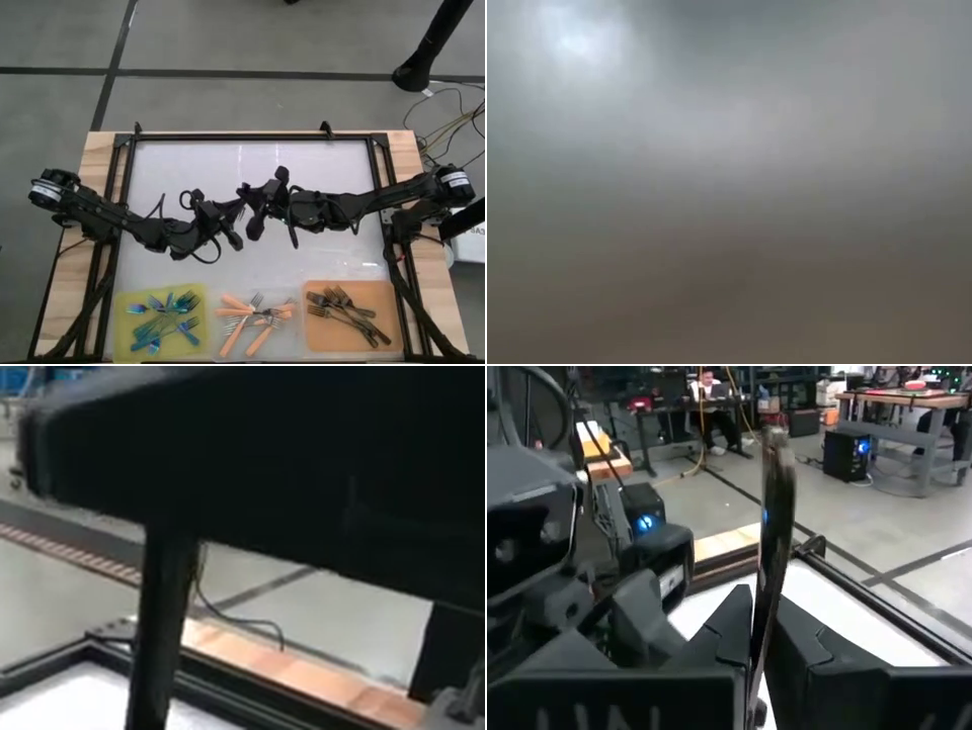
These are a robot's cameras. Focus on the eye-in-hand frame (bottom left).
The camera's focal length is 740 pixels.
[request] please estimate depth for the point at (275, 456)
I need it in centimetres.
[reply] 9 centimetres
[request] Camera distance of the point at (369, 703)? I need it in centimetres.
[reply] 69 centimetres
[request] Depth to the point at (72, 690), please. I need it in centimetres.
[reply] 63 centimetres
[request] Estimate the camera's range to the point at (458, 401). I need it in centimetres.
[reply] 9 centimetres
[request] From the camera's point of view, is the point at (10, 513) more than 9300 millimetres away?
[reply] no
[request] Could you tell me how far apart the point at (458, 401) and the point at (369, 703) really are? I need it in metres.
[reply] 0.63 metres
